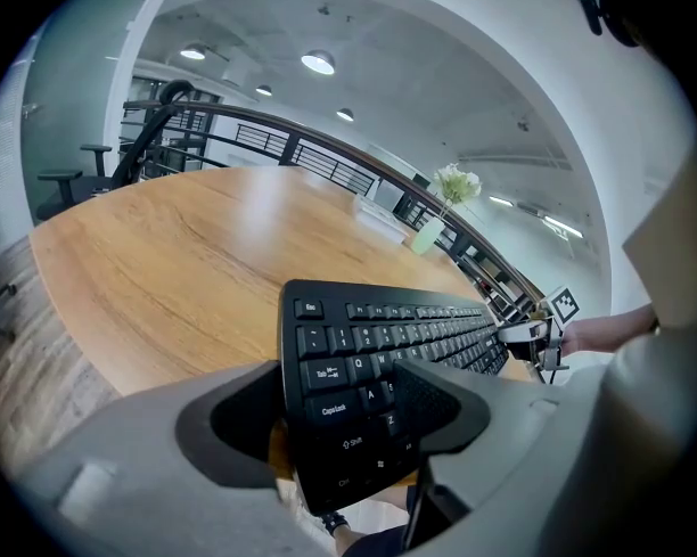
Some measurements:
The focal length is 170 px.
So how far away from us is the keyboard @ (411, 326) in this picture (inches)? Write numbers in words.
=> five inches
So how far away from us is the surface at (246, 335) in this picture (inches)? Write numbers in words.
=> four inches
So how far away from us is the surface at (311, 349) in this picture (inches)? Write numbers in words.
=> four inches
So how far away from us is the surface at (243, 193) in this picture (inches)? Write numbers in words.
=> eleven inches
